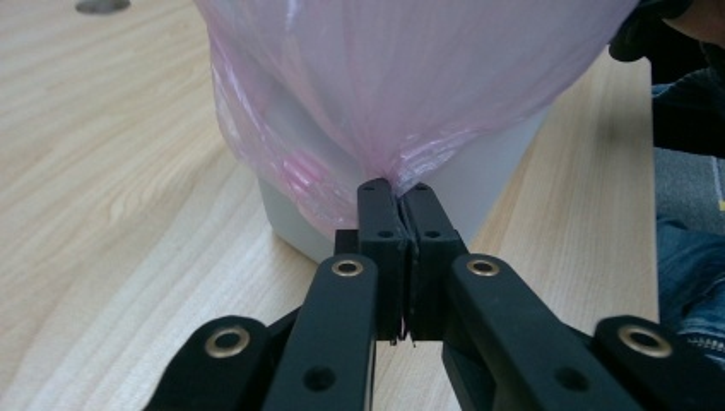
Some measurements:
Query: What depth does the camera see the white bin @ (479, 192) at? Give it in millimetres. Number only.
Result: 151
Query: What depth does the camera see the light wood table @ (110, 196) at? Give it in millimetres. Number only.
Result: 212
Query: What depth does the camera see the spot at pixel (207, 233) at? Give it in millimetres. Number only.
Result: 200
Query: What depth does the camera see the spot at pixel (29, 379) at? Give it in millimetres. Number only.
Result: 147
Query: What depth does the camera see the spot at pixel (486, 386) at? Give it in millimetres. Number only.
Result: 68
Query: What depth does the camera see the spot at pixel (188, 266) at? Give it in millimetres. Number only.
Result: 186
